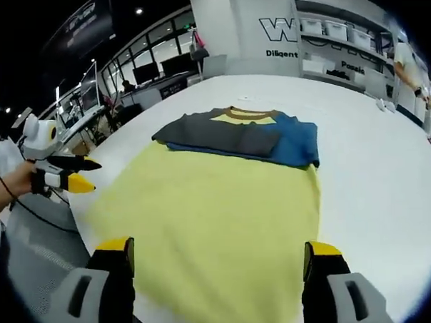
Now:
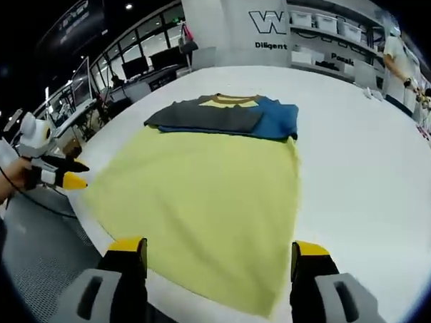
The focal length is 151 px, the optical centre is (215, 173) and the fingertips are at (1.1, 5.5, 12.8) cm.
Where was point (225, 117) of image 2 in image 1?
[240, 136]
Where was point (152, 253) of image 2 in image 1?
[159, 288]
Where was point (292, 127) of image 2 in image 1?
[314, 152]
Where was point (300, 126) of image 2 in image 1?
[319, 149]
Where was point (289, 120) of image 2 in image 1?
[310, 144]
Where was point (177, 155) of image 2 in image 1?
[187, 180]
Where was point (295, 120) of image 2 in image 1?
[315, 143]
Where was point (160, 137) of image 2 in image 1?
[169, 155]
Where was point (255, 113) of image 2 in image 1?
[272, 133]
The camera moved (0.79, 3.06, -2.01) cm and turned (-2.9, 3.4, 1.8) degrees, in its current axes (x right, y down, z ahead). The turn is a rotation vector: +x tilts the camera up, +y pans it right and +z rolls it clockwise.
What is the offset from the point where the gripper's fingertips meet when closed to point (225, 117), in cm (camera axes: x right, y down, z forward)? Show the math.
Same point in image 1: (240, 136)
Lens distortion: too large to triangulate
Estimated depth ≈ 29.9 cm
Right of the camera ≈ 2.1 cm
Down from the camera ≈ -11.7 cm
From the fingertips = (right, down, depth) - fingertips = (2.1, -11.7, 29.9) - (1.1, 5.5, 12.8) = (1.0, -17.2, 17.1) cm
Between the fingers? no
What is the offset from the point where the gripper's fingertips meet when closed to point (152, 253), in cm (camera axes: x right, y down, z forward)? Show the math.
Same point in image 1: (159, 288)
Lens distortion: too large to triangulate
Estimated depth ≈ 14.1 cm
Right of the camera ≈ -7.1 cm
Down from the camera ≈ 9.0 cm
From the fingertips = (right, down, depth) - fingertips = (-7.1, 9.0, 14.1) - (1.1, 5.5, 12.8) = (-8.2, 3.5, 1.3) cm
Between the fingers? no
